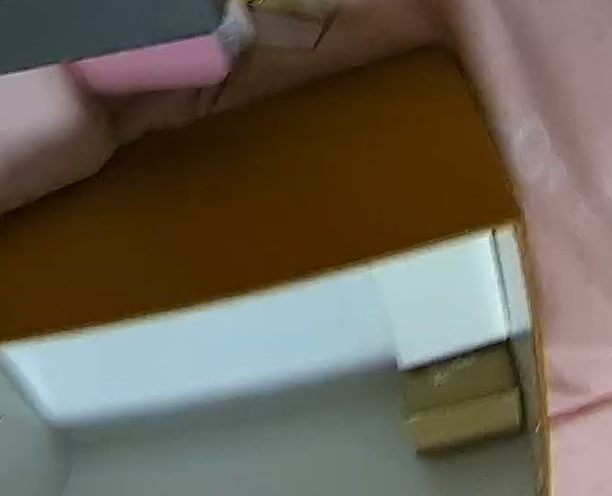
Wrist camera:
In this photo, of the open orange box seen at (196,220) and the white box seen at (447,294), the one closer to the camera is the open orange box.
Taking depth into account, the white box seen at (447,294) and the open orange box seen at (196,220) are 14.6 cm apart.
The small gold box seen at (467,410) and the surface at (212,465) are 16.5 cm apart.
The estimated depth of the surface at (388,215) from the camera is 21.2 cm.
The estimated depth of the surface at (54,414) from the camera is 44.0 cm.
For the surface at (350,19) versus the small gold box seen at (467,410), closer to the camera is the surface at (350,19).
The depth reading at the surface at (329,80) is 27.9 cm.
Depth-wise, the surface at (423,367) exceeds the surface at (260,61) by 8.9 cm.
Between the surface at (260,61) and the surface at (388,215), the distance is 10.2 cm.
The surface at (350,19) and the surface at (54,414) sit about 32.6 cm from each other.
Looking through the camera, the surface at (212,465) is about 42.2 cm away.
